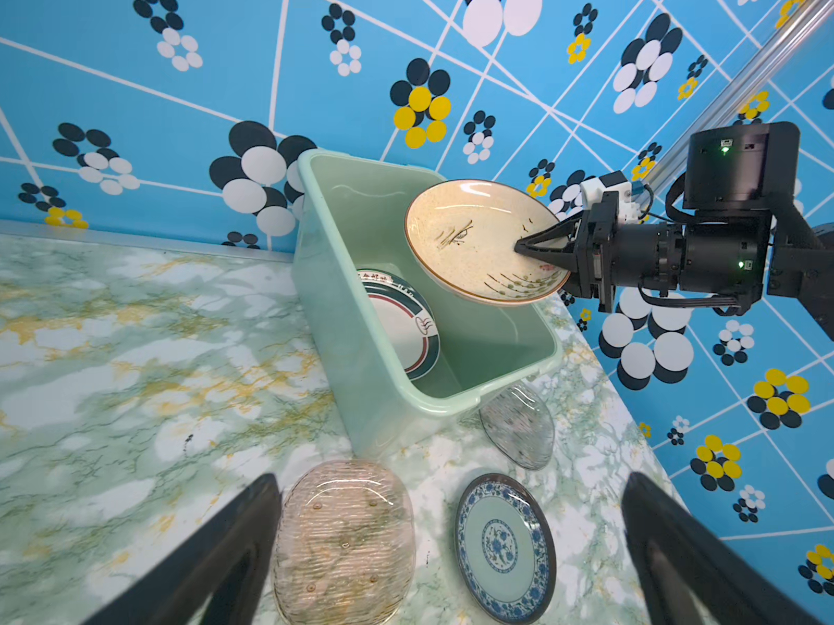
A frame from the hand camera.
Does the TCP fall short of the plate near x=467, y=220 after 69 cm along its heading?
Answer:
no
Does the plate near x=467, y=220 appear on the left or right relative to the tool tip?
Answer:
right
